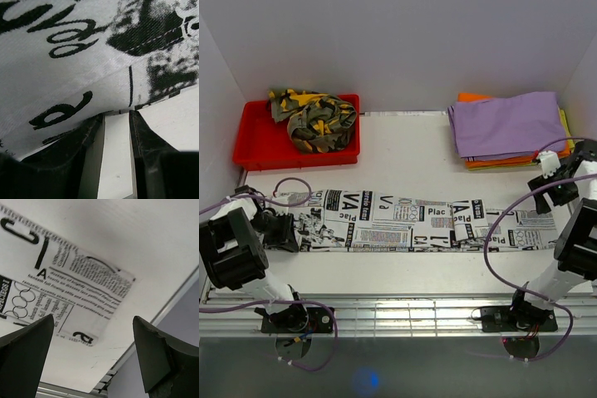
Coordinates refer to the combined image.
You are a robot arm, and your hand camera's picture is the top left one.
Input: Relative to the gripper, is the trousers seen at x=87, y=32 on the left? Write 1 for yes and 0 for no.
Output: 1
